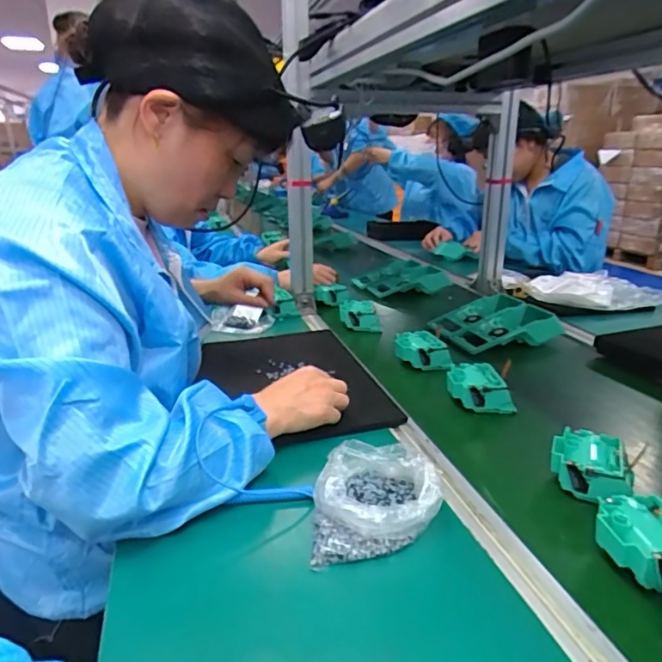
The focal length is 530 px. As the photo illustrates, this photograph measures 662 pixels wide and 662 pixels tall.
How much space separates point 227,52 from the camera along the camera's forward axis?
21.83 inches

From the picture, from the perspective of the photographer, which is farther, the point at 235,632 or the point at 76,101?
the point at 76,101

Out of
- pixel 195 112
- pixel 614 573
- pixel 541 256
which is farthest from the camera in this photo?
pixel 541 256

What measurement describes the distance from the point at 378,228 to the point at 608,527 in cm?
192.8

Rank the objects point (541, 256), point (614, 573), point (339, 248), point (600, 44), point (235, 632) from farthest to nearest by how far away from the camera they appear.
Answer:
point (339, 248)
point (541, 256)
point (600, 44)
point (614, 573)
point (235, 632)

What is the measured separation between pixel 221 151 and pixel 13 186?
8.04 inches

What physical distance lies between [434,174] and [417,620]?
2258 millimetres

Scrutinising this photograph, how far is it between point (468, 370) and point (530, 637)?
15.68 inches

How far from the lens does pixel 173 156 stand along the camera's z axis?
0.57 meters

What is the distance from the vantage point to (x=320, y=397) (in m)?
0.60

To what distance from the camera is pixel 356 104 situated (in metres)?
1.08

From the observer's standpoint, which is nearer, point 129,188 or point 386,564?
point 386,564

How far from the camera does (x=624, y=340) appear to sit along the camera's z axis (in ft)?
2.98

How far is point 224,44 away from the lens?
0.55m

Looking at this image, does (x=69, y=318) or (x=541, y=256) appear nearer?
(x=69, y=318)

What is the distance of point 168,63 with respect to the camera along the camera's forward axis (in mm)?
528

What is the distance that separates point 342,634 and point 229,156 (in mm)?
474

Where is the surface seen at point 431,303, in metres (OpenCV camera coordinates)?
(0.229, -0.064, 1.218)

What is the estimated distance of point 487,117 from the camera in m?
1.18

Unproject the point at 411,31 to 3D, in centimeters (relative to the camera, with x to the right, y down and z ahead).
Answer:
(9.2, -34.3, 60.9)

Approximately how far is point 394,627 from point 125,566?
222mm

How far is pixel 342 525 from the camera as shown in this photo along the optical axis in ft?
1.49

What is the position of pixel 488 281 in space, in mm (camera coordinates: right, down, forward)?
(384, -120, 1294)
